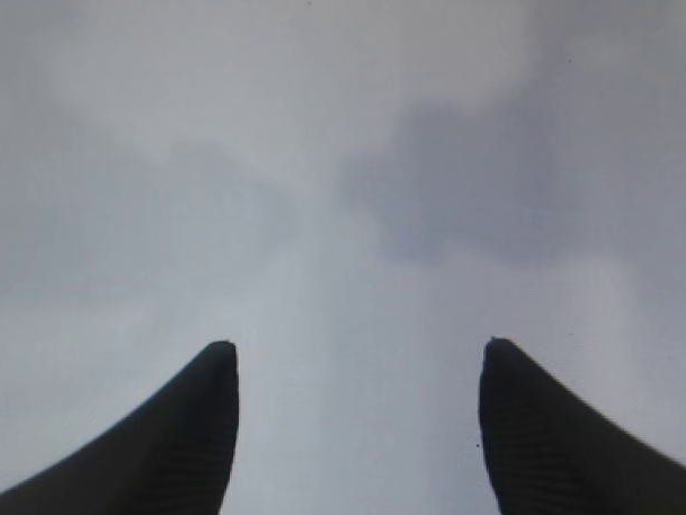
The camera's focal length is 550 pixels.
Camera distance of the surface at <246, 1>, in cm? 23
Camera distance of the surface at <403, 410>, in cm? 24
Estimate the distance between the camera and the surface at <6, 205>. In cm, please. 23
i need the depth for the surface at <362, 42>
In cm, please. 23
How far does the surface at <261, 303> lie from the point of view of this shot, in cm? 24
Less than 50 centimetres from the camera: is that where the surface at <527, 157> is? yes
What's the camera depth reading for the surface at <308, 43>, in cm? 23
